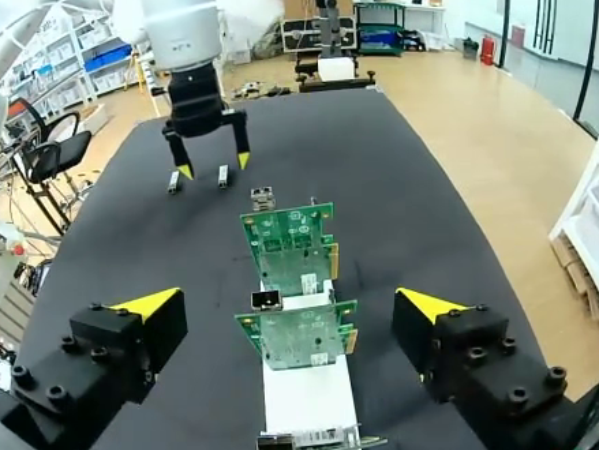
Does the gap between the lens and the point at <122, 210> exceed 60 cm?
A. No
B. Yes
A

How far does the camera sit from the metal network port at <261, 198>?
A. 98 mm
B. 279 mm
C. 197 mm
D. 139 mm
C

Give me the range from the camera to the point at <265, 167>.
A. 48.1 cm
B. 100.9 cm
A

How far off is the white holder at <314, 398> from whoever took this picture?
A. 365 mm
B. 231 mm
B

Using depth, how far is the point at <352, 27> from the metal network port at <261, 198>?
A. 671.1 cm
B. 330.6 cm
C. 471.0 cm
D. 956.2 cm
B

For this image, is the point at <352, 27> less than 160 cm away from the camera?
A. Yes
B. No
B

